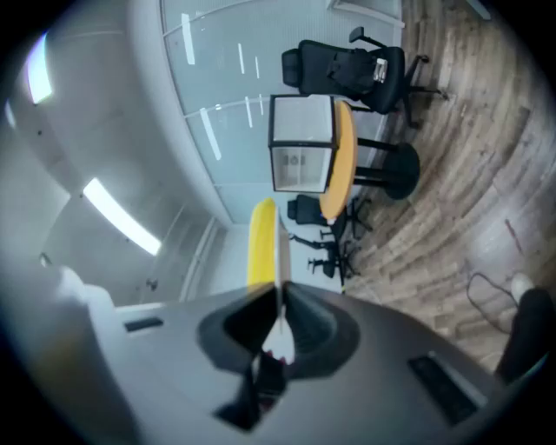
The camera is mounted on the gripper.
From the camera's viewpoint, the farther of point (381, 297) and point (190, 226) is point (190, 226).
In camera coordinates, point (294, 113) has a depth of 0.725 metres.
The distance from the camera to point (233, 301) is 0.068 metres.
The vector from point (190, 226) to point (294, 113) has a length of 3.066 metres.
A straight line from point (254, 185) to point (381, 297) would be 2.206 metres long.
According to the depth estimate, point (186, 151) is 1.515 metres from the camera.
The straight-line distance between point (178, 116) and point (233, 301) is 2.100 metres.
